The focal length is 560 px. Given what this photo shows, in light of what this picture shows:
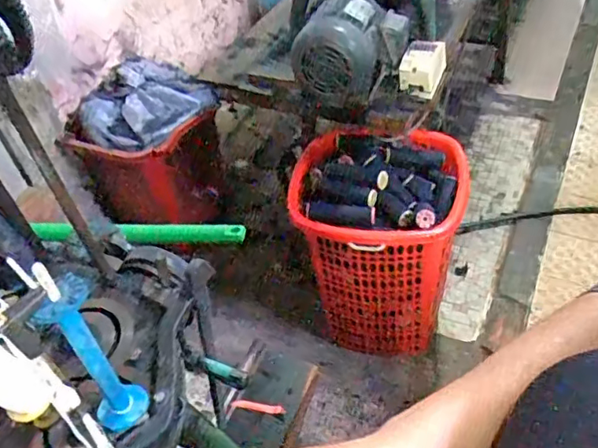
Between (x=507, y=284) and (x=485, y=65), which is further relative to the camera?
(x=485, y=65)

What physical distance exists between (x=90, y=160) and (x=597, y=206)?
1.530m

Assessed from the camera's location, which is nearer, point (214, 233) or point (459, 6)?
point (214, 233)

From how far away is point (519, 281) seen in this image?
160.5cm

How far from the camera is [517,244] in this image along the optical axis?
5.563ft

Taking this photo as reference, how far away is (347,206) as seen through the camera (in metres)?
1.237

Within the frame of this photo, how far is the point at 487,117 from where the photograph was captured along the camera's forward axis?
2019 mm

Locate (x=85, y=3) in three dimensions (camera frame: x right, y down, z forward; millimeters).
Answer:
(-568, -587, 1500)

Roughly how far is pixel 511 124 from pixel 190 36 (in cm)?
117.2

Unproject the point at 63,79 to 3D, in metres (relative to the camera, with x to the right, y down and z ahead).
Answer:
(-0.618, -0.379, 1.480)

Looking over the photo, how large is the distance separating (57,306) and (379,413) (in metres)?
1.135

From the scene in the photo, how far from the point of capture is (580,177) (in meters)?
1.780

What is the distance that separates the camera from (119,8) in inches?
63.69

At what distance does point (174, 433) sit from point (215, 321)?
3.333ft

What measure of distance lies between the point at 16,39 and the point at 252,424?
21.24 inches

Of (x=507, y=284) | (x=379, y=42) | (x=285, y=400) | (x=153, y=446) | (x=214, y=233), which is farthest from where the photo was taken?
(x=507, y=284)

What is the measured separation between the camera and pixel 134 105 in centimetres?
149.0

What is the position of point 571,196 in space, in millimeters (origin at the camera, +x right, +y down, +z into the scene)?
(869, -86, 1755)

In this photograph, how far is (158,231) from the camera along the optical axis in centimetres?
89.8

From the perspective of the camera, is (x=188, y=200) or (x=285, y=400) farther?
(x=188, y=200)

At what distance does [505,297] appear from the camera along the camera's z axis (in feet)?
5.146

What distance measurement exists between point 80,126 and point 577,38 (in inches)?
64.11

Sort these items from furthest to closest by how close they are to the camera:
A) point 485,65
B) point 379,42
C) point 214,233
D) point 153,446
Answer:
point 485,65
point 379,42
point 214,233
point 153,446
